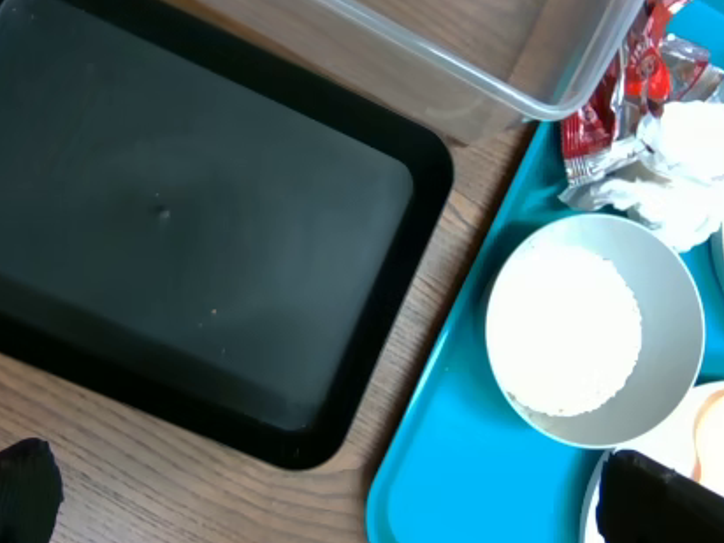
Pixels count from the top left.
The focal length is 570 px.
**Question:** Give the depth of point x=608, y=55 relative to the camera.
**Answer:** Point x=608, y=55 sits about 25.0 centimetres away.

**Question:** What depth does the camera see point x=123, y=457 at?
**Answer:** That's 30.3 centimetres.

**Question:** Estimate the distance from the camera to point x=406, y=253.
**Answer:** 31.9 centimetres or so.

**Question:** Estimate depth: point x=310, y=366.
**Answer:** I'd estimate 31.8 centimetres.

**Question:** What distance separates point x=531, y=494 from the camera?
**Answer:** I'd estimate 33.9 centimetres.

**Question:** distance from camera to point x=375, y=192?
**Answer:** Point x=375, y=192 sits about 32.7 centimetres away.

**Question:** Estimate the distance from the camera to point x=275, y=368.
**Answer:** Close to 31.5 centimetres.

**Question:** I need the actual distance from point x=275, y=368 to point x=375, y=192, not the on-screen one.
**Answer:** About 11.4 centimetres apart.

